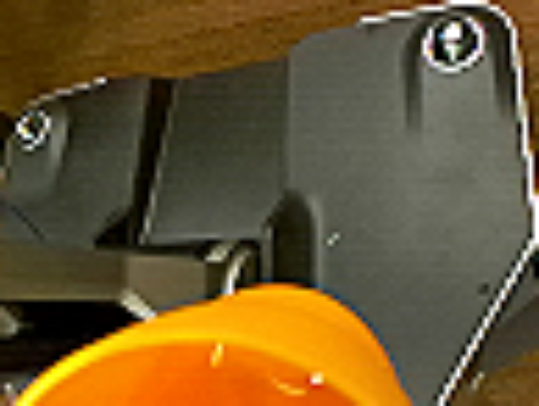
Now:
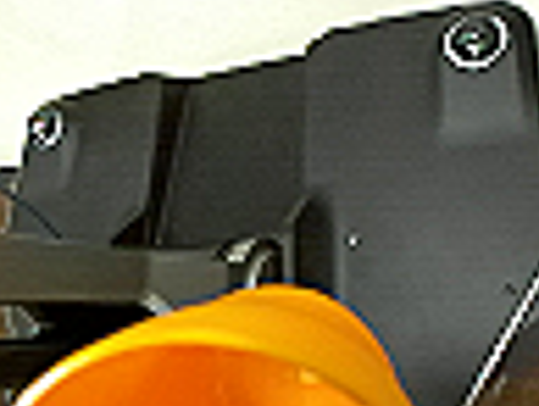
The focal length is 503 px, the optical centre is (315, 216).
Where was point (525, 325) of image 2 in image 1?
[497, 324]
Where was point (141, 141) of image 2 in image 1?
[125, 141]
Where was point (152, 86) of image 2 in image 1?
[139, 86]
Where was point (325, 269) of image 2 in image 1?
[302, 269]
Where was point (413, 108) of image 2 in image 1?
[392, 110]
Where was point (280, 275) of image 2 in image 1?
[258, 274]
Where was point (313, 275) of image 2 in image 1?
[290, 274]
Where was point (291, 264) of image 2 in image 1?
[270, 263]
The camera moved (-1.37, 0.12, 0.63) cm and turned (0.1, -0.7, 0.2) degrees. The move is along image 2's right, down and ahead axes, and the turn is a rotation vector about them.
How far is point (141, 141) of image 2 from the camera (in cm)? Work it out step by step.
Match in image 1: (125, 141)
Lens distortion: small
Without the rotation = (125, 141) rotated by (-0.1, 0.7, -0.2) degrees = (132, 143)
Parallax in x = 132 - 141 = -9 px, too small to triangulate
Depth by eye: about 59.3 cm
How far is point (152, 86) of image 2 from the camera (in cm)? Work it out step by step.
Match in image 1: (139, 86)
Lens distortion: small
Without the rotation = (139, 86) rotated by (-0.1, 0.7, -0.2) degrees = (145, 88)
Parallax in x = 145 - 152 = -7 px, too small to triangulate
Depth by eye: about 61.1 cm
